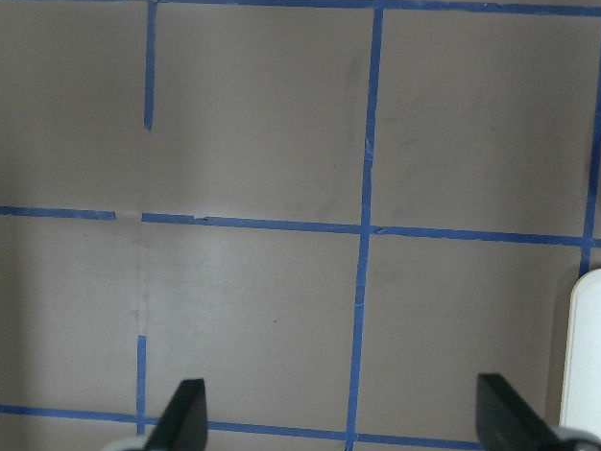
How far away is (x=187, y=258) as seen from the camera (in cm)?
50.6

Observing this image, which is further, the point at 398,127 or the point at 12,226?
the point at 12,226

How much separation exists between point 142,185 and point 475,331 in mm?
404

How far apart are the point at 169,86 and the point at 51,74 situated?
0.443 ft

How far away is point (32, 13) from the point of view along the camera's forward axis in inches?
19.42

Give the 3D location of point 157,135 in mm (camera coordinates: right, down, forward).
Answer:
(-158, -99, 496)

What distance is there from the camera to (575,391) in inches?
19.14

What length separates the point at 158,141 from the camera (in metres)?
0.50

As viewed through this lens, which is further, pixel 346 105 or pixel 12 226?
pixel 12 226

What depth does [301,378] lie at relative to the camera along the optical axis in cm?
51.0

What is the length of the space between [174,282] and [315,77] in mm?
277

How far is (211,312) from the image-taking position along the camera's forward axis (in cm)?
51.0

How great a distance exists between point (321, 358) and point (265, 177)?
0.21 metres

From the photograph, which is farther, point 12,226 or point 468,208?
point 12,226

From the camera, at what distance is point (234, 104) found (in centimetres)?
48.7

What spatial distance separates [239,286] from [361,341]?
15.0cm

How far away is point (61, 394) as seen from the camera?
0.53 m

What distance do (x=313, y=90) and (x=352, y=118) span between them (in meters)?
0.05

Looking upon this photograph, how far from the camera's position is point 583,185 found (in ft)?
1.54

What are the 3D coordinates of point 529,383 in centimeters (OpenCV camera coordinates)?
(25.5, 17.6, 49.2)

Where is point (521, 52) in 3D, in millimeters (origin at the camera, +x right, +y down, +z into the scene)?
(231, -181, 462)
